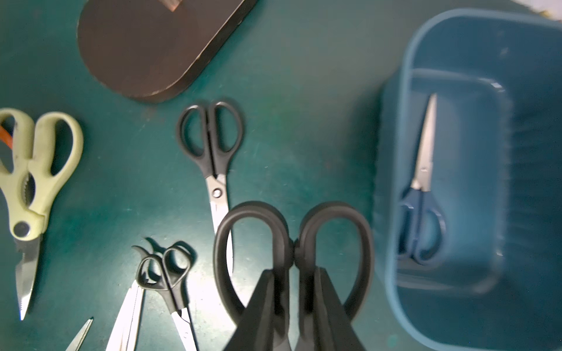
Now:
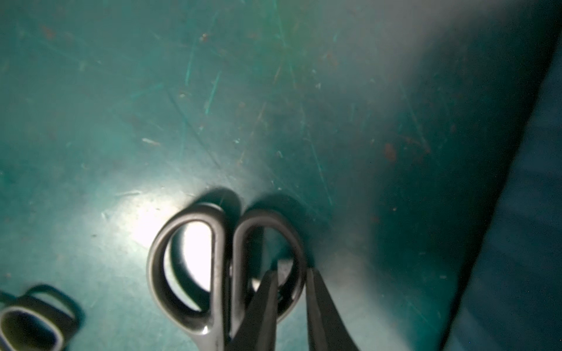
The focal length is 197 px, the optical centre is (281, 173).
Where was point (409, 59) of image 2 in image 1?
[325, 133]
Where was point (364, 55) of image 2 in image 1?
[307, 133]
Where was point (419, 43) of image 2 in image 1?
[327, 127]
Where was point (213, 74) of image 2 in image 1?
[252, 146]
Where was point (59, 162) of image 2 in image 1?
[191, 185]
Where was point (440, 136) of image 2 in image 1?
[343, 159]
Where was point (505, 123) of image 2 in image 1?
[368, 152]
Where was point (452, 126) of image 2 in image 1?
[347, 155]
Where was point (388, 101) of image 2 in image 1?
[319, 149]
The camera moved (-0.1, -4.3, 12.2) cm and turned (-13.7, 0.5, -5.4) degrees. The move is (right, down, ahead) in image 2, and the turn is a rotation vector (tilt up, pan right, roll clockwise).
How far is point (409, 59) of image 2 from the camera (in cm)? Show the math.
Match in image 1: (325, 133)
Lens distortion: small, but non-square pixels can throw off triangulation
Depth ≈ 8.2 cm
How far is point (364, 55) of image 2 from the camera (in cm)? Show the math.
Match in image 1: (307, 133)
Lens distortion: small, but non-square pixels can throw off triangulation
Depth ≈ 8.1 cm
